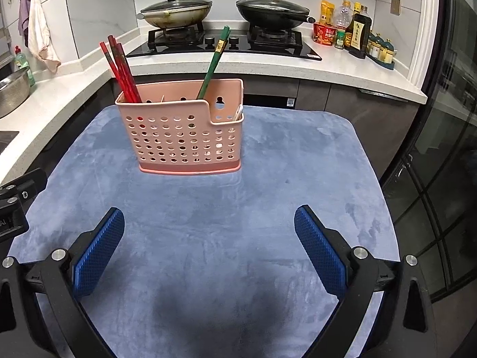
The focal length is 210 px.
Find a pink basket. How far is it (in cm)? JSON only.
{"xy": [177, 134], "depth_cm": 31.0}
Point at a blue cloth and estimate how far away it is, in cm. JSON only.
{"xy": [209, 277], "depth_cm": 23.9}
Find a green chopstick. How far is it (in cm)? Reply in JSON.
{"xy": [224, 36], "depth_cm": 25.4}
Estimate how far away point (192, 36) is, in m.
0.839
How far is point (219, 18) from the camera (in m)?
1.017
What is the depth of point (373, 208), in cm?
28.4
